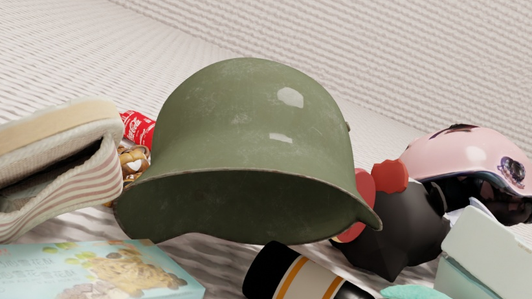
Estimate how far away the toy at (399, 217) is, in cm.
77.3
